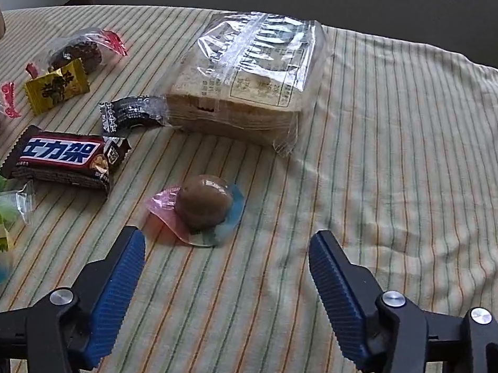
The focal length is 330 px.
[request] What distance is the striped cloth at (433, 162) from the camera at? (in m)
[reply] I'd estimate 0.181 m.
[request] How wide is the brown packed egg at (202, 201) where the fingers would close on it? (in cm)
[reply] It measures about 2.8 cm.
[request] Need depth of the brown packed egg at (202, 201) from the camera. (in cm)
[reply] Estimated at 15.2 cm.
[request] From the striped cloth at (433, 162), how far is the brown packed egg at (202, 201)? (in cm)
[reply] Roughly 15.1 cm.
